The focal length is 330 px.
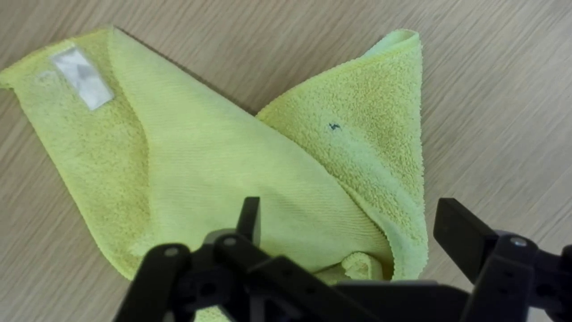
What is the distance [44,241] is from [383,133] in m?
0.239

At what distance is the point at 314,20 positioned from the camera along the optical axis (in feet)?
0.693

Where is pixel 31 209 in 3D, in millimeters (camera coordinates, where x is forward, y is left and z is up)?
(217, 169, -31)

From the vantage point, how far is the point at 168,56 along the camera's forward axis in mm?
207

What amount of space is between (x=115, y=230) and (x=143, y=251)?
2.3cm

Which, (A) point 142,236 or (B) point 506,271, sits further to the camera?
(A) point 142,236

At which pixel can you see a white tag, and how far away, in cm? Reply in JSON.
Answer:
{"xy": [82, 76], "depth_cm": 20.1}

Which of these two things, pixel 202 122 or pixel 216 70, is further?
pixel 216 70

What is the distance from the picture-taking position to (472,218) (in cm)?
13.3

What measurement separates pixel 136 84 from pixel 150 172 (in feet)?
0.172

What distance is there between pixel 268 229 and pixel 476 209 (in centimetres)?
16.5

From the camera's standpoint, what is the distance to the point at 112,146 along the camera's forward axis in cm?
21.1

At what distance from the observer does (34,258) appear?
22.4cm

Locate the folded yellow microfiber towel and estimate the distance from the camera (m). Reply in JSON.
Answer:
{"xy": [214, 156], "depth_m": 0.187}

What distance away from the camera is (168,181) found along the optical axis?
19.3 centimetres

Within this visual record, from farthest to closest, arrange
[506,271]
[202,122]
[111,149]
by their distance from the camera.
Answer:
[111,149], [202,122], [506,271]

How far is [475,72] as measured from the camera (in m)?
0.229

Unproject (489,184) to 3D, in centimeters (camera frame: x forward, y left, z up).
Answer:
(24.8, -15.2, -1.6)

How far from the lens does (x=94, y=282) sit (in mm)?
232
